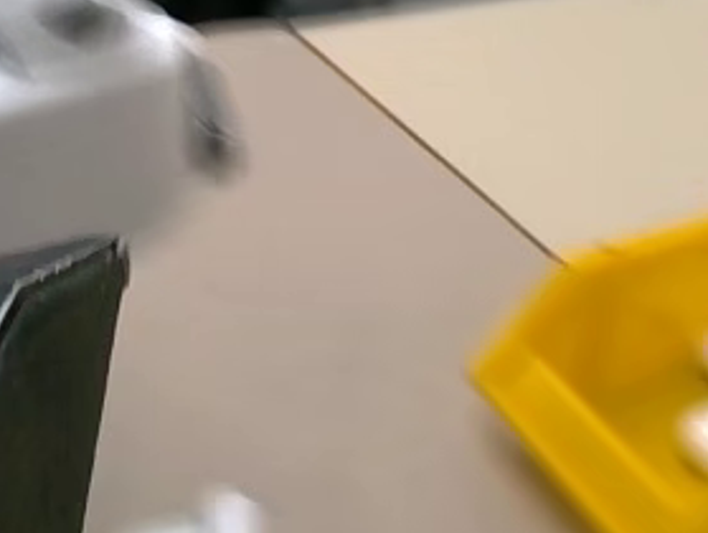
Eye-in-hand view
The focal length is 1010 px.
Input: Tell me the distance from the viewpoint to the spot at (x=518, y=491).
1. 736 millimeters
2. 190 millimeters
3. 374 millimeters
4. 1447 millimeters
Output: 3
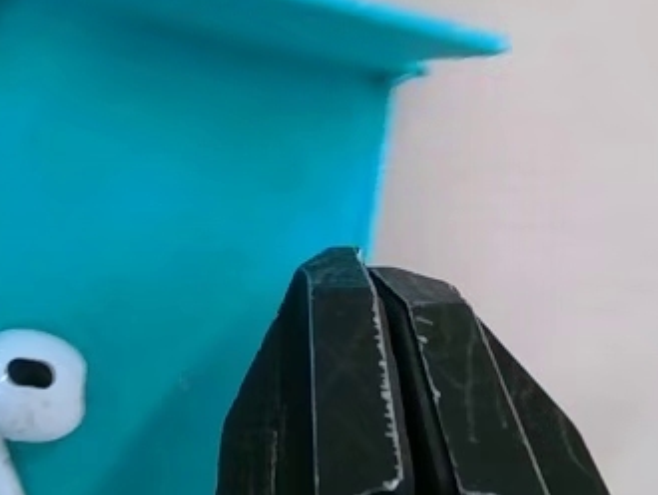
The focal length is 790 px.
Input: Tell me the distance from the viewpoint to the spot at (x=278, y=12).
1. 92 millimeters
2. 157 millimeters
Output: 1
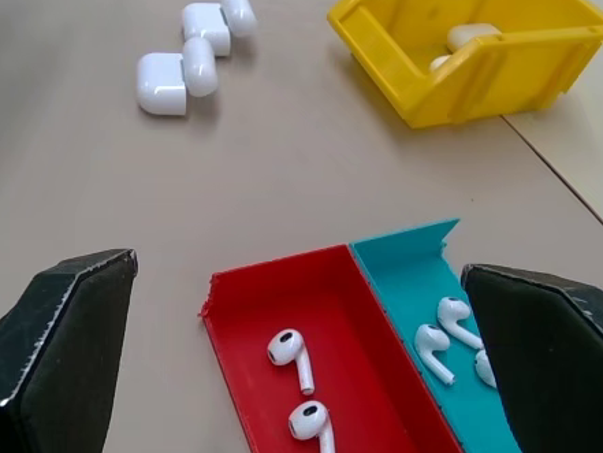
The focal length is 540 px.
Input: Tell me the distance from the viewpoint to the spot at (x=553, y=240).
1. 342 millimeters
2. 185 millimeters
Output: 1
